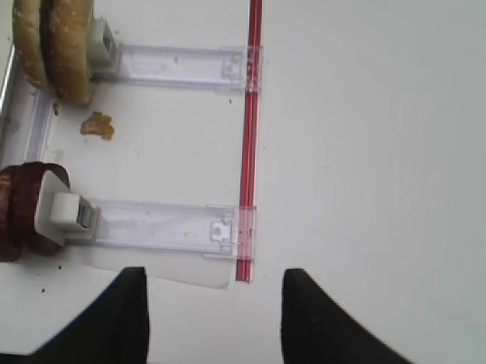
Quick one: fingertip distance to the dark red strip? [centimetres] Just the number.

25.7

